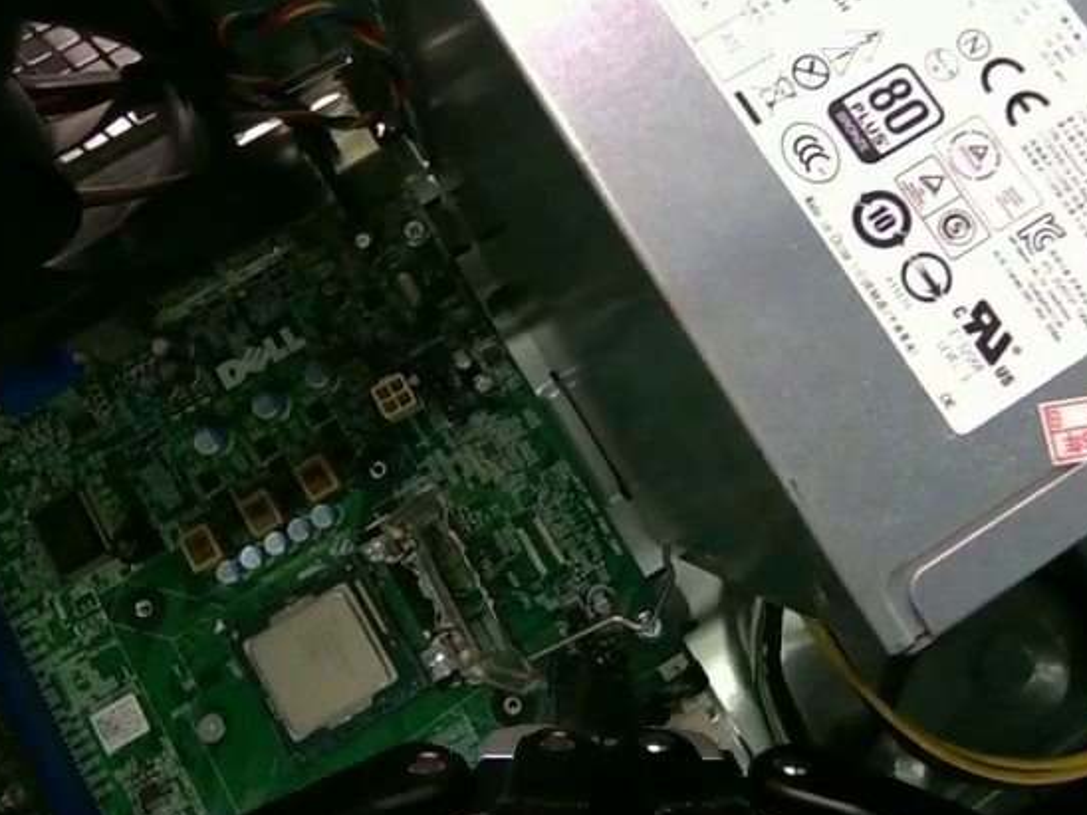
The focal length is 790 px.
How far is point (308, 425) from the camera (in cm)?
22.8
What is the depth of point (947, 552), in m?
0.09
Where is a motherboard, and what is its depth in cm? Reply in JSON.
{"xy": [280, 524], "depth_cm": 21.7}
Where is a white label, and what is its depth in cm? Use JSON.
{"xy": [976, 165], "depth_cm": 9.1}
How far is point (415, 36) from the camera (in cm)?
14.5
